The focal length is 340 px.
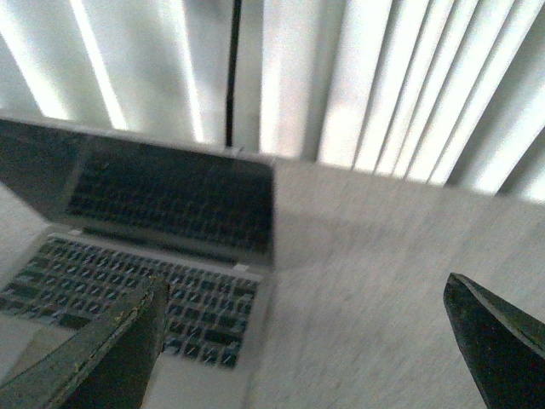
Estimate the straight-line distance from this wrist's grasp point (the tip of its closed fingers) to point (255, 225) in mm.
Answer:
217

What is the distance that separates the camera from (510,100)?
17.96 inches

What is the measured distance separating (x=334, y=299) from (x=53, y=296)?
315 millimetres

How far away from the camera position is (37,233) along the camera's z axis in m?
0.442

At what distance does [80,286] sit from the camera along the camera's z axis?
38.1 cm

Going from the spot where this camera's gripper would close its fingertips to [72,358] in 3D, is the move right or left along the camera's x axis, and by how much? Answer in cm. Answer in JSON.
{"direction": "left", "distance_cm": 4.6}

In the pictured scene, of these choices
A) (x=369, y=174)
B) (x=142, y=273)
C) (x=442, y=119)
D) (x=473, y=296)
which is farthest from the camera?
(x=369, y=174)

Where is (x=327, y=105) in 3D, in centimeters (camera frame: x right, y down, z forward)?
(8.3, -15.7, 51.3)

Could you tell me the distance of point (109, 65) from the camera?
523 millimetres

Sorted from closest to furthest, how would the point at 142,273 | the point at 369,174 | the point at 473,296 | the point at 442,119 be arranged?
the point at 473,296
the point at 142,273
the point at 442,119
the point at 369,174

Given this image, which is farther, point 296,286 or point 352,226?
point 352,226

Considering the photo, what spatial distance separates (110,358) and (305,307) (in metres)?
0.332

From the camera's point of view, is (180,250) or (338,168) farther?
(338,168)

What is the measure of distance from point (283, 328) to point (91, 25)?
486 millimetres

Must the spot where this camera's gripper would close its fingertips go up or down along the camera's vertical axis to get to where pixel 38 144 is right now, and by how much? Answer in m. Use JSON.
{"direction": "up", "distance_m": 0.075}

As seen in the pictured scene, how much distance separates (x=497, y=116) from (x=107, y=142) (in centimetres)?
50.5

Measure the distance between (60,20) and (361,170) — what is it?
0.532m

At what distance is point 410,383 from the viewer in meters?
0.330

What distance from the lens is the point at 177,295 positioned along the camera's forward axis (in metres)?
0.379

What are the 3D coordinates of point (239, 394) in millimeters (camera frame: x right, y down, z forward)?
(-31, 172, 312)

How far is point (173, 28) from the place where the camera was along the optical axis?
0.474m

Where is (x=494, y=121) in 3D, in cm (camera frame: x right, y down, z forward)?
(32.1, -12.6, 48.6)

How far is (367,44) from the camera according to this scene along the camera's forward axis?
411mm

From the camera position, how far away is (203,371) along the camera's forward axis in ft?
1.059

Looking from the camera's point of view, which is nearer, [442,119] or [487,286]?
[487,286]

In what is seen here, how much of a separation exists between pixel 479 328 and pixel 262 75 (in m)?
0.473

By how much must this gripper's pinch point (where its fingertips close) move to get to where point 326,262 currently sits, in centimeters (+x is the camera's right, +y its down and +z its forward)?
(6.0, 4.6, 32.9)
